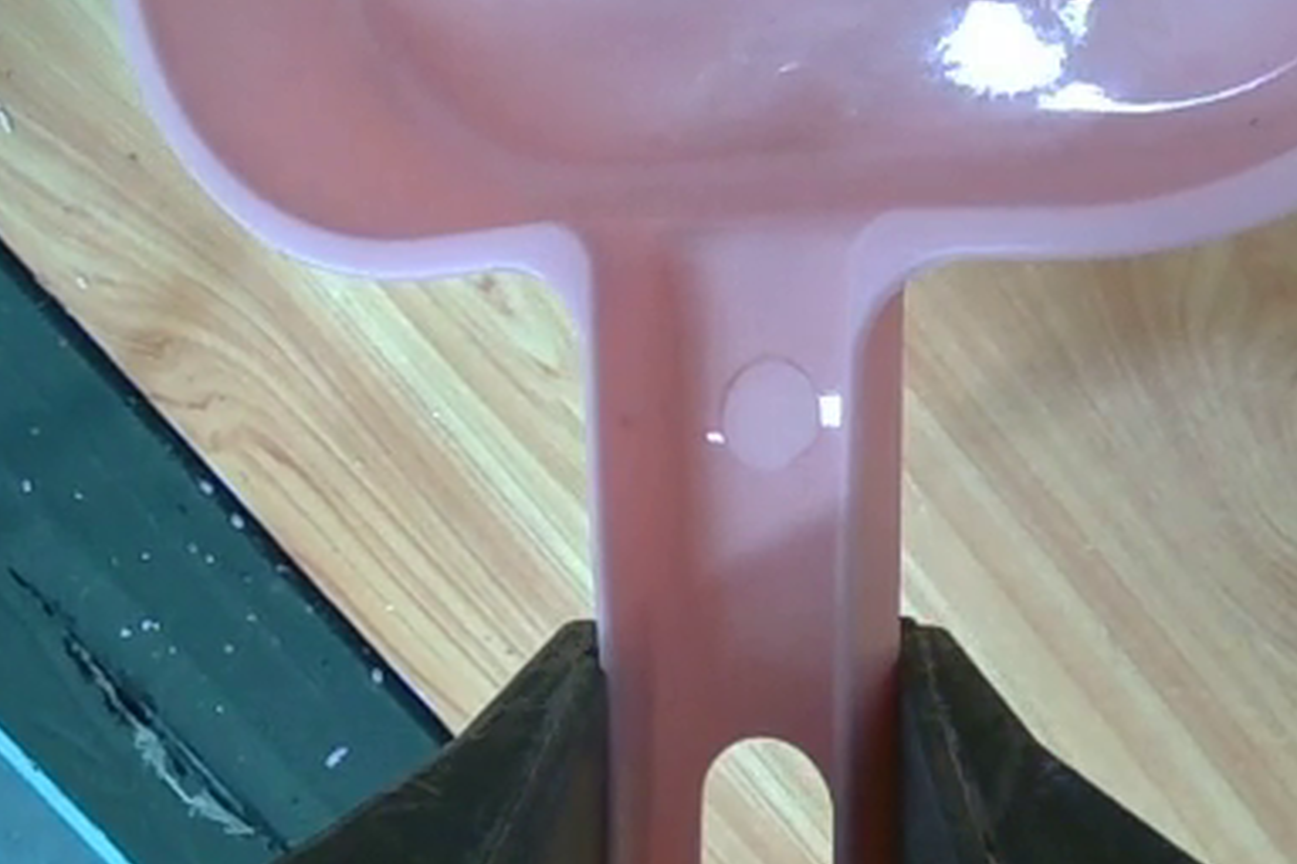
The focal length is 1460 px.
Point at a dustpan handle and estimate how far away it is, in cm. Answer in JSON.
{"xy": [746, 360], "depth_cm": 12.3}
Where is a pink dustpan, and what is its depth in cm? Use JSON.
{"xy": [716, 5], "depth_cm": 14.8}
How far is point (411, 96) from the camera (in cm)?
15.7
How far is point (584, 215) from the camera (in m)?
0.129
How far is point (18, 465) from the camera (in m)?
0.281
